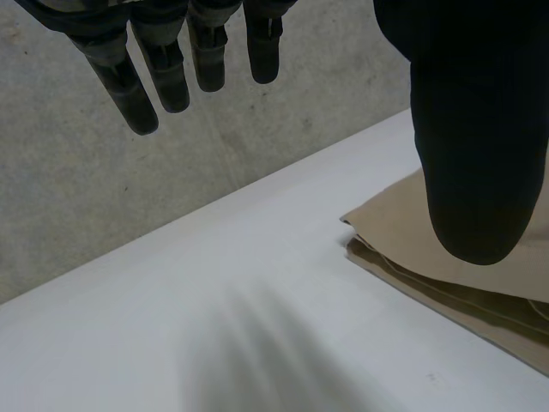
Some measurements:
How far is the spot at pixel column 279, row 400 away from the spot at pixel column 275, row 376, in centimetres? 2.3 centimetres.
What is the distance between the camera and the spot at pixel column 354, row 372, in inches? 10.5 inches.
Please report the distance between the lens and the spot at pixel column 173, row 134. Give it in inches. 26.7 inches.
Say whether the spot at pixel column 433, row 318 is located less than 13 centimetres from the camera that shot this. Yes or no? No.
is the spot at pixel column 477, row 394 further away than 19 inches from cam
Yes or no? No.
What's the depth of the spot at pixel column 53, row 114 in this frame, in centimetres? 59.1 centimetres.
